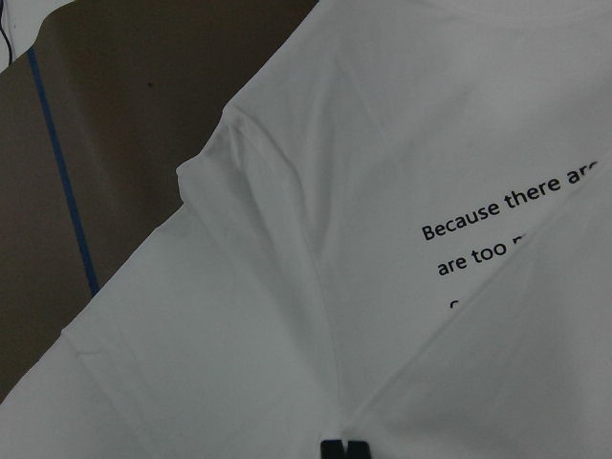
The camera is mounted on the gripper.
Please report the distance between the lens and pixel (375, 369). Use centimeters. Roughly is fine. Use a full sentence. The distance between the lens and pixel (375, 369) is 28 centimeters.
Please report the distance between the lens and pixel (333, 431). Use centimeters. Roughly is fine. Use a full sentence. The distance between the lens and pixel (333, 431) is 29 centimeters.
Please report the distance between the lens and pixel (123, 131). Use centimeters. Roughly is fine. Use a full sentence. The distance between the lens and pixel (123, 131) is 38 centimeters.
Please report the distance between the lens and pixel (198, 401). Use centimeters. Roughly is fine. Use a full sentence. The distance between the lens and pixel (198, 401) is 34 centimeters.
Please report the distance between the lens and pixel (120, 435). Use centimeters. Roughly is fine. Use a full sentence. The distance between the lens and pixel (120, 435) is 37 centimeters.
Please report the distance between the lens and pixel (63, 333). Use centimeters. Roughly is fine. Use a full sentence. The distance between the lens and pixel (63, 333) is 40 centimeters.
